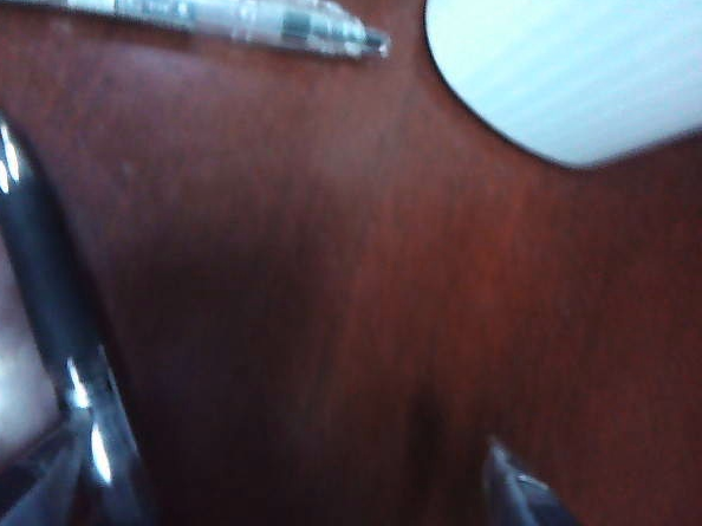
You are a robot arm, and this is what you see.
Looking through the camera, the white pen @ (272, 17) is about 141 millimeters away.
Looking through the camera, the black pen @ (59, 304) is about 112 millimeters away.
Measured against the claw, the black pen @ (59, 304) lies left.
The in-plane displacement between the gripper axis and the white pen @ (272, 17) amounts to 8 millimeters to the left and 63 millimeters up.
